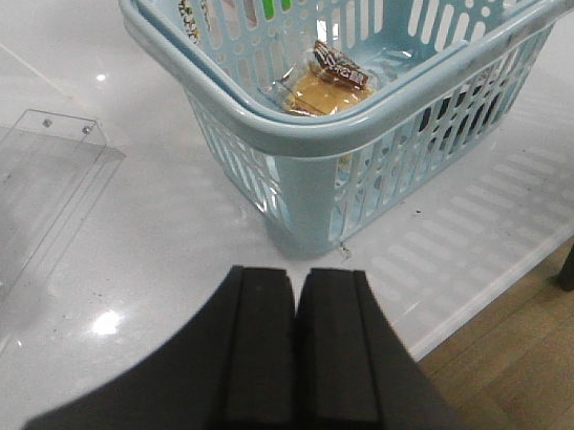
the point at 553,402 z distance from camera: 43.3 inches.
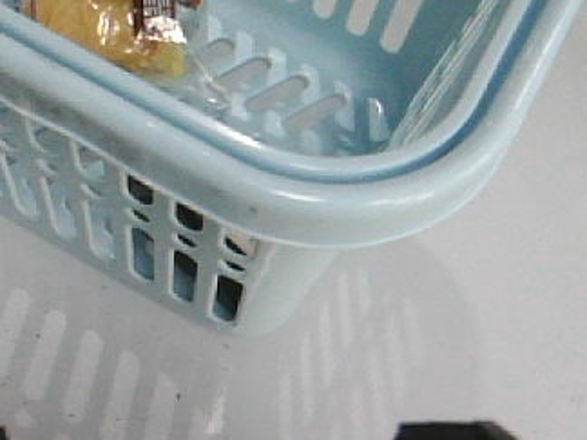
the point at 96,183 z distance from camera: 12.2 inches.
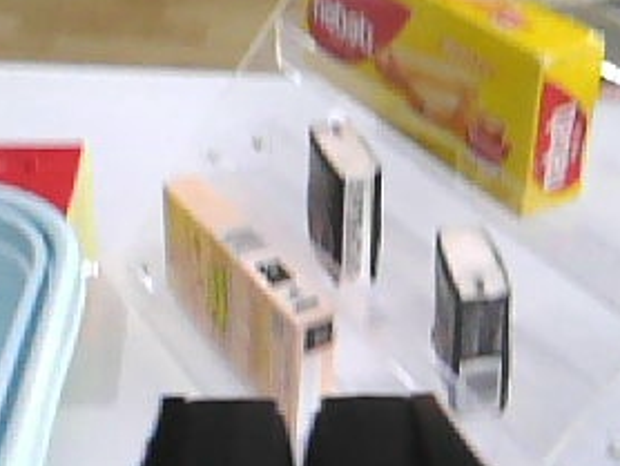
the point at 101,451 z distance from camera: 22.9 inches.
